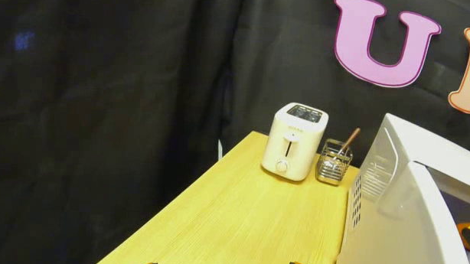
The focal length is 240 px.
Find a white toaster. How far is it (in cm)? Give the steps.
Pixel: (295, 141)
Opposite edges: (269, 132), (317, 149)
Apparent span = sqrt((317 - 269)^2 + (149 - 132)^2) = 51 px
Real span ≈ 12.4 cm
Distance = focal length * real span / apparent span = 240 * 12.4 / 51 = 58.4 cm
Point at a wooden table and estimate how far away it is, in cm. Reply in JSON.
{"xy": [226, 248], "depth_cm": 39.0}
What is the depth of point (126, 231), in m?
0.565
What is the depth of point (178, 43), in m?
0.530
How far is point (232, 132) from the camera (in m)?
0.918
